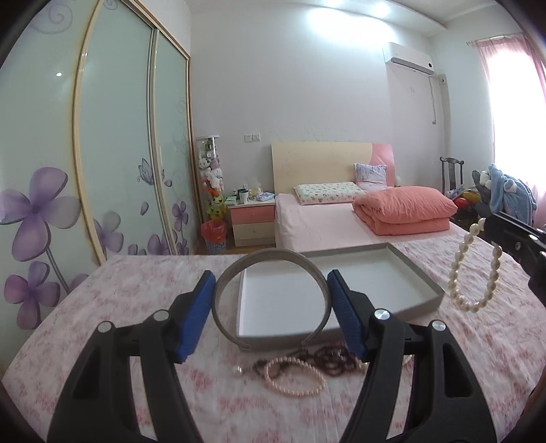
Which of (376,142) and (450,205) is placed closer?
(450,205)

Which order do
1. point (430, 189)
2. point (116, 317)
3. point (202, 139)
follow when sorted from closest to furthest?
point (116, 317)
point (430, 189)
point (202, 139)

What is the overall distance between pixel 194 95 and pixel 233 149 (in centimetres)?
82.3

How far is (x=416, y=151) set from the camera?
7.325 feet

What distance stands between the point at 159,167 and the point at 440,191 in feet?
11.157

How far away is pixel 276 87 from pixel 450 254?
2.286 meters

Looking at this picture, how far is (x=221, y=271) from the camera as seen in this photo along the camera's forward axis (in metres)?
0.432

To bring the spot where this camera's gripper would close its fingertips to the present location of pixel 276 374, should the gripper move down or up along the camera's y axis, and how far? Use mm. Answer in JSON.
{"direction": "down", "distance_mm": 146}

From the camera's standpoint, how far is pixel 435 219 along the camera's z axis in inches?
44.36

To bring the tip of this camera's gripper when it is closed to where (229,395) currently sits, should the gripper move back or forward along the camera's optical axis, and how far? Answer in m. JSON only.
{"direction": "forward", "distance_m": 0.043}

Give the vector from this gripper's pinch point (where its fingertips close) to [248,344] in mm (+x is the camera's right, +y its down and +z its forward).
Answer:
(-30, 117, 98)

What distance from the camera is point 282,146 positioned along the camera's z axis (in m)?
2.161

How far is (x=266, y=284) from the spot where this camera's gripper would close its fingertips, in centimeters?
26.3

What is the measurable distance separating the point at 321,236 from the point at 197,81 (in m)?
2.164

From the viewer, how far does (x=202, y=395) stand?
169 millimetres

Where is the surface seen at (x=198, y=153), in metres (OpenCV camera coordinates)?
(-0.834, -0.772, 2.172)

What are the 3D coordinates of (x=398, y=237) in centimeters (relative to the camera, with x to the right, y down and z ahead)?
(80.9, 9.6, 116.6)

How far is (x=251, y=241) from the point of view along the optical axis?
85.28 inches

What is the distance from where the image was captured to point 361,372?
7.32 inches

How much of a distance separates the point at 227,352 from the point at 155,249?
4.530ft

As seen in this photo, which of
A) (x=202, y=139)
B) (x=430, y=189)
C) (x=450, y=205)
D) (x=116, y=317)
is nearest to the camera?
(x=116, y=317)

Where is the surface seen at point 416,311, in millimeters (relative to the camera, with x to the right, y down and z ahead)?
(215, 132, 236)

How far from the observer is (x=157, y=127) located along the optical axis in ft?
4.462

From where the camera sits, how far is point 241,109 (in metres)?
2.061

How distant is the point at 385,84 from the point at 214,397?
3.035 m

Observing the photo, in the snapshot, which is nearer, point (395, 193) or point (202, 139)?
point (395, 193)

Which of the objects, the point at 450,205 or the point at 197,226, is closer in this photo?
the point at 450,205
